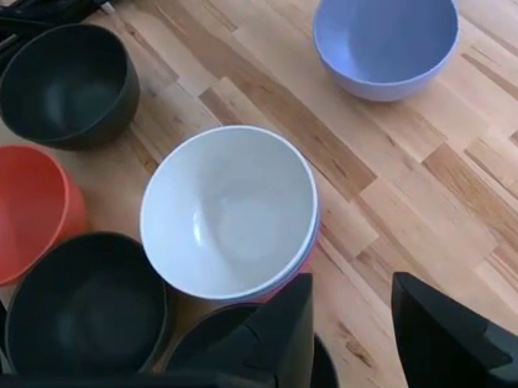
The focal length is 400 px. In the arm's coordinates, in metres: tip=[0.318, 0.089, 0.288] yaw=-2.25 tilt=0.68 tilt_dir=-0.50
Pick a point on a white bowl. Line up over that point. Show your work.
White bowl: pixel (230, 195)
Spot straight below the gripper: (375, 333)
Error right in the image ~ -0.143 m
Error up in the image ~ 0.138 m
Image right, in the arm's axes = (cos(yaw), sin(yaw)) = (cos(-2.25), sin(-2.25)) = (-0.628, -0.778)
Image up, in the arm's axes = (-sin(yaw), cos(yaw)) = (0.778, -0.628)
Move = error right * image right + error up * image up = -0.143 * (-0.628, -0.778) + 0.138 * (0.778, -0.628) = (0.197, 0.025) m
Target = tip + move = (0.318, 0.089) + (0.197, 0.025) = (0.515, 0.114) m
Length of the move = sqrt(0.197**2 + 0.025**2) = 0.199 m
Lined up before the move (within 0.02 m)? 0.199 >= 0.02, so no
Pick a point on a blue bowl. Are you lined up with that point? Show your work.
Blue bowl: pixel (383, 36)
Spot straight below the gripper: (375, 333)
Error right in the image ~ 0.025 m
Error up in the image ~ 0.337 m
Image right, in the arm's axes = (cos(yaw), sin(yaw)) = (cos(-2.25), sin(-2.25)) = (-0.628, -0.778)
Image up, in the arm's axes = (-sin(yaw), cos(yaw)) = (0.778, -0.628)
Move = error right * image right + error up * image up = 0.025 * (-0.628, -0.778) + 0.337 * (0.778, -0.628) = (0.246, -0.231) m
Target = tip + move = (0.318, 0.089) + (0.246, -0.231) = (0.564, -0.142) m
Length of the move = sqrt(0.246**2 + (-0.231)**2) = 0.337 m
Lined up (within 0.02 m)? 0.337 >= 0.02, so no
